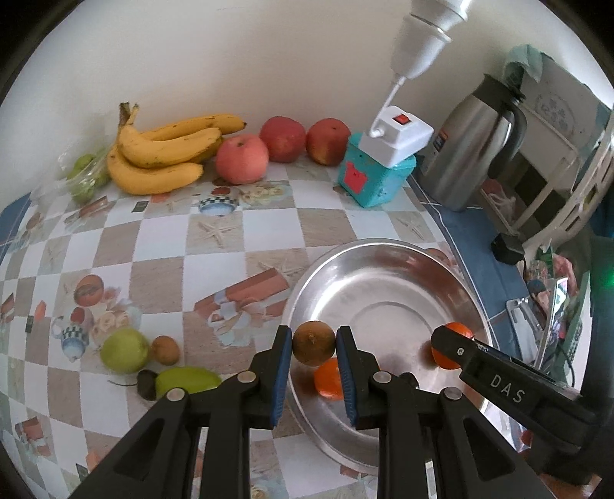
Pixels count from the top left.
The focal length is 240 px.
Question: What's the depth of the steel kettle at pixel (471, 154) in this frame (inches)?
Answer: 11.6 inches

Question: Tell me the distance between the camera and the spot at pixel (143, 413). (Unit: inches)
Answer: 5.5 inches

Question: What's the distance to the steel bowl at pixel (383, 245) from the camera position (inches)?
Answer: 9.6 inches

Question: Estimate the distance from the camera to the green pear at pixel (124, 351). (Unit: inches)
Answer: 5.4 inches

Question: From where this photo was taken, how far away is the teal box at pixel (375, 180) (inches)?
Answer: 10.8 inches

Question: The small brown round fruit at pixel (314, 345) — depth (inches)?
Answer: 4.6 inches

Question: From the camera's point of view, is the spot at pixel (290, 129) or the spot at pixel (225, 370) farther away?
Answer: the spot at pixel (290, 129)

